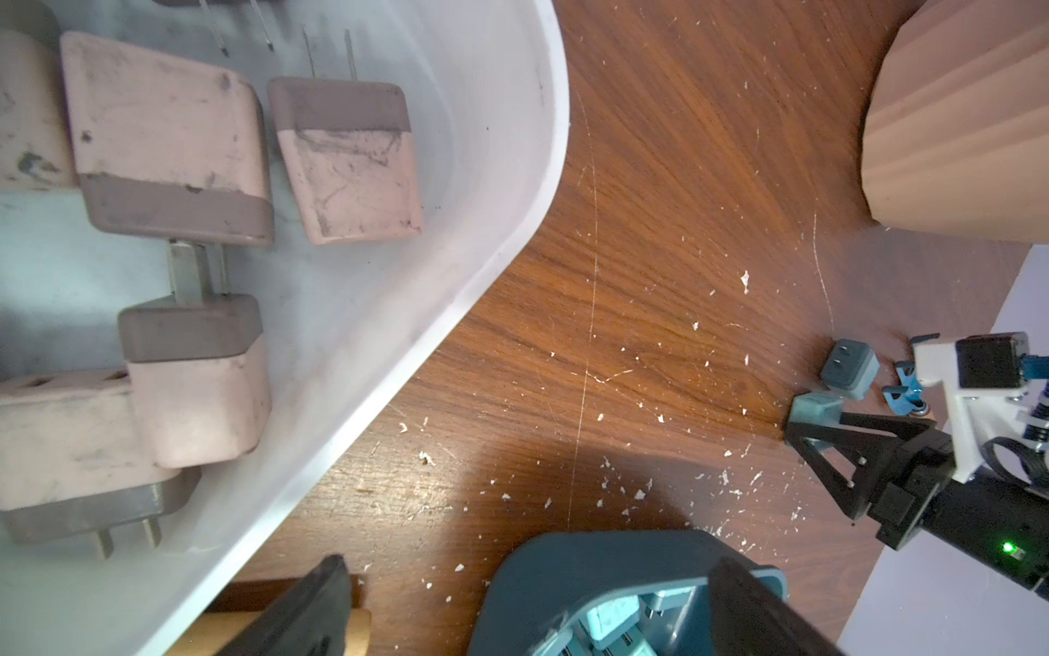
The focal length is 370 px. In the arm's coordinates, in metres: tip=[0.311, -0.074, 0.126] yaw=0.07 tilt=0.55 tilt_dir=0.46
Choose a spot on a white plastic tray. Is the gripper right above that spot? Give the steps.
White plastic tray: pixel (362, 306)
Going straight down, the gripper lands at: (421, 403)
Error right in the picture ≈ -0.023 m
Error up in the picture ≈ 0.049 m
Picture right, in the arm's axes = (cos(yaw), sin(yaw)) = (cos(0.07), sin(0.07)) = (0.998, 0.070)
Picture up, in the arm's axes = (-sin(yaw), cos(yaw)) = (-0.070, 0.998)
Move = error right · picture right + error up · picture up = -0.023 · (0.998, 0.070) + 0.049 · (-0.070, 0.998) = (-0.026, 0.047) m
Goal = tip + move = (0.311, -0.074) + (-0.026, 0.047) = (0.285, -0.027) m
Length of the move = √((-0.026)² + 0.047²) = 0.054 m
Lined up (within 0.02 m)? 0.054 ≥ 0.02, so no
